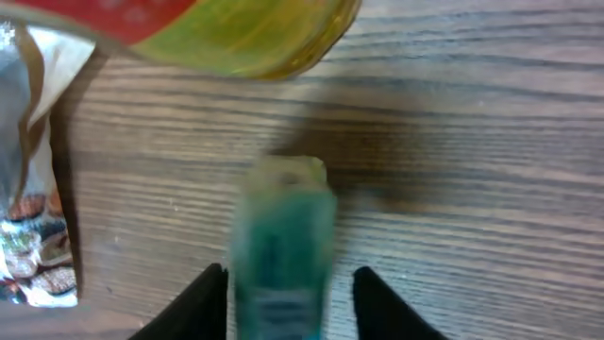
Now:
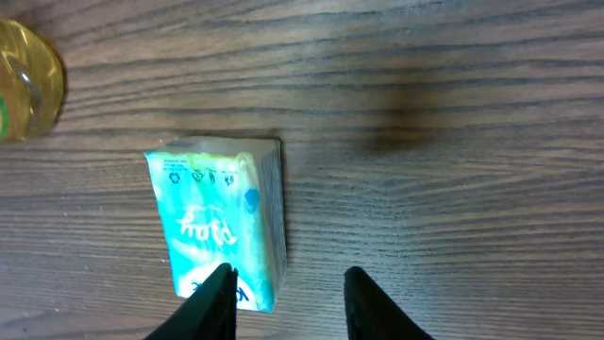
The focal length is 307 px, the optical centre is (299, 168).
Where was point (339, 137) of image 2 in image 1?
out of view
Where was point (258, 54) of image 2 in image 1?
out of view
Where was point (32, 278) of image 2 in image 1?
[173, 277]
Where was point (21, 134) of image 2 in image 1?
[292, 65]
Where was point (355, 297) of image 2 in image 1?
on the gripper
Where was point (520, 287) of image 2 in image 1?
out of view
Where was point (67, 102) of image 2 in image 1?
[343, 36]
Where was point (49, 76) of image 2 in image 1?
out of view
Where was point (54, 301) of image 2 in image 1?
hidden
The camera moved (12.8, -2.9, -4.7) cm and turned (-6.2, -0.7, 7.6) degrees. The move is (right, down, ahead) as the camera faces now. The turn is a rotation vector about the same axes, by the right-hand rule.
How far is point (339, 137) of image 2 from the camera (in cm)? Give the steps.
Match in image 1: out of view, so can't triangulate
Depth by eye ≈ 12.9 cm
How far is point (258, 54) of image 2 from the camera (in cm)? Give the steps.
Match in image 1: out of view, so can't triangulate
Depth by eye ≈ 12.5 cm
